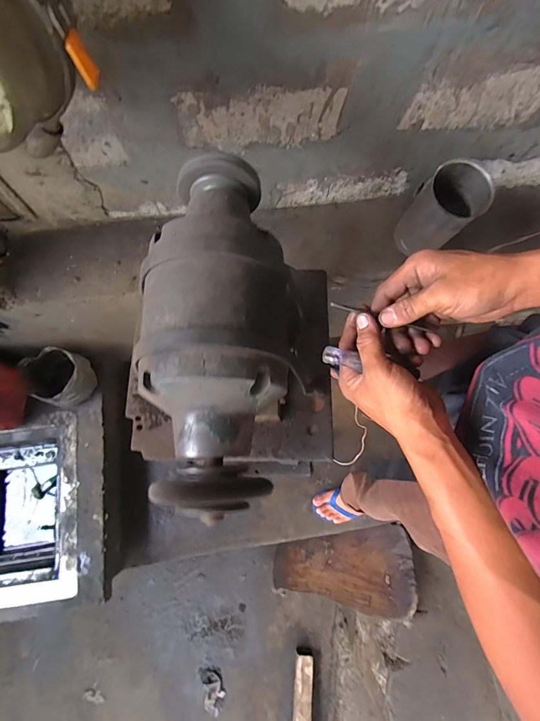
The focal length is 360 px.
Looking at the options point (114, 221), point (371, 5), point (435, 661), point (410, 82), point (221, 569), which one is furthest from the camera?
point (221, 569)

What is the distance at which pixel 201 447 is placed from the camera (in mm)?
342

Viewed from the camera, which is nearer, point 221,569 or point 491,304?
point 491,304

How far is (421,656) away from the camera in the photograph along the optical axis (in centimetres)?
113.5

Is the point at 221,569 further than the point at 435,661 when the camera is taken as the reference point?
Yes

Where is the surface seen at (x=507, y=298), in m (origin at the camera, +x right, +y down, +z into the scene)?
(0.205, -0.053, 0.312)

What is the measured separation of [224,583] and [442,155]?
6.743 feet

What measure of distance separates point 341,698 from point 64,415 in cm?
184.5

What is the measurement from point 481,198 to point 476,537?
72.4cm

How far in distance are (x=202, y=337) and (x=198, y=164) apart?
0.770ft

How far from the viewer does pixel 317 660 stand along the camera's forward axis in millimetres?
1846

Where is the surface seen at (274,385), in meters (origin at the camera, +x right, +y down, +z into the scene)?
(0.005, 0.024, 0.352)

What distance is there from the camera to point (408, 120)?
711mm

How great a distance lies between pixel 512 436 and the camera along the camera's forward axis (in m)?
0.329

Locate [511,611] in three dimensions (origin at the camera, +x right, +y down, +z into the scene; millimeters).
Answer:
(182, 188, 272)

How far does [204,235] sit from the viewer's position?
35.0 centimetres

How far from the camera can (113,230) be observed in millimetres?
867

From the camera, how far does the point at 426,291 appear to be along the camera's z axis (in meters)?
0.325

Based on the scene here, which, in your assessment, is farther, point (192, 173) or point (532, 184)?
point (532, 184)

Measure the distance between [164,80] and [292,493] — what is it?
45.69 inches

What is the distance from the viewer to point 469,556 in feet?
0.980

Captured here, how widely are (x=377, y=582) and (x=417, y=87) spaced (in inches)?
54.91

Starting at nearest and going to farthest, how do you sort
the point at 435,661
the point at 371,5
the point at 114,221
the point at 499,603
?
the point at 499,603 → the point at 371,5 → the point at 114,221 → the point at 435,661
